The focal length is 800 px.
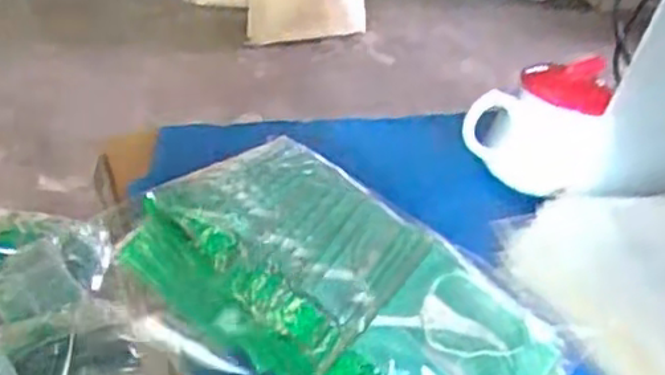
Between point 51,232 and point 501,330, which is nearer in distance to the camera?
point 501,330

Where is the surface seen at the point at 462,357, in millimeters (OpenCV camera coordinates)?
(74, 99, 482)

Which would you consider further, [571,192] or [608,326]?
[571,192]

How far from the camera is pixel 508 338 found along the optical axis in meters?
0.50

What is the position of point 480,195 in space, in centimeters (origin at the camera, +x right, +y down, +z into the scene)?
(12.6, 0.8, 73.4)

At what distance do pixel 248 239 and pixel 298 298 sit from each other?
0.05 meters

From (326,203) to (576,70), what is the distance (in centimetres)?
24.8

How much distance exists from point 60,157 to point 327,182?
132.8 cm

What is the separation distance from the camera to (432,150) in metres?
0.75

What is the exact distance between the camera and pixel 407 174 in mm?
749

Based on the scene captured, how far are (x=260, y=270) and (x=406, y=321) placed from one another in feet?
0.29

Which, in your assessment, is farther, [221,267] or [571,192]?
[571,192]

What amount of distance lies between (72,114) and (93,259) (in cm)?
42.2

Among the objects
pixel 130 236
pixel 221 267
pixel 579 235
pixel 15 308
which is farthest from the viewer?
pixel 15 308

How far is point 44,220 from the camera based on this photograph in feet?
4.87

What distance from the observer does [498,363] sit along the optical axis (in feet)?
1.61

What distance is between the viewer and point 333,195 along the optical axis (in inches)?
21.69

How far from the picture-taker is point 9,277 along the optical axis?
1374 mm

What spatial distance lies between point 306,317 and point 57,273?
3.519ft

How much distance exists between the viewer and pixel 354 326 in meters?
0.47

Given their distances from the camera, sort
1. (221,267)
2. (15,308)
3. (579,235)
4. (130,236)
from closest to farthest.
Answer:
(221,267) < (130,236) < (579,235) < (15,308)

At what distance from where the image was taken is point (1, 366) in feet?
3.97

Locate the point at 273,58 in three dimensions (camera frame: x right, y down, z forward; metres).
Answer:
(-0.163, -0.350, 2.209)
